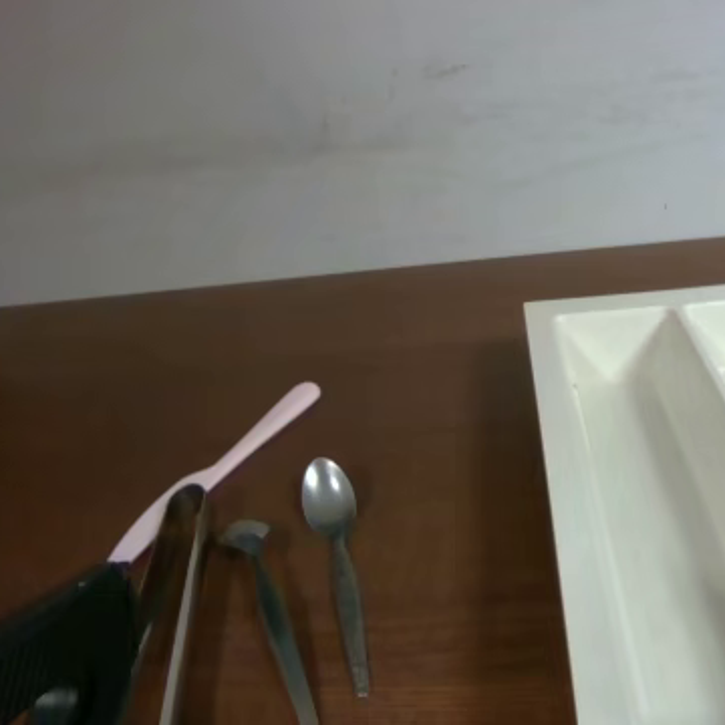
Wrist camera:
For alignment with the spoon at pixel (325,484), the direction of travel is left.
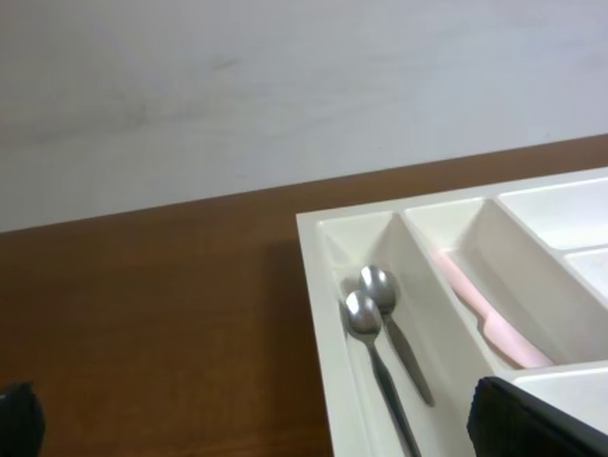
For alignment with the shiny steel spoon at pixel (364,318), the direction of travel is right.
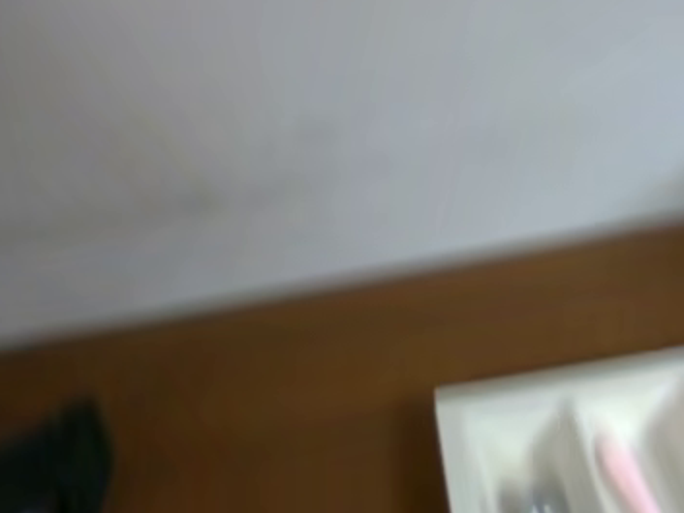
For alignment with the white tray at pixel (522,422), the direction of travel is right.
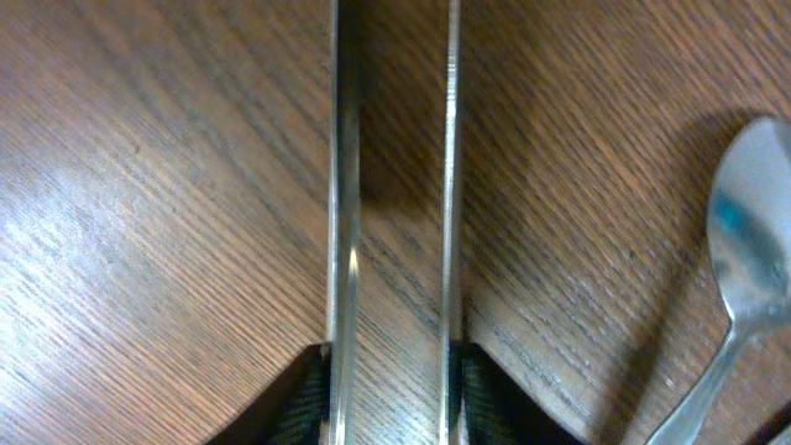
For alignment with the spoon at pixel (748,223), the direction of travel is right.
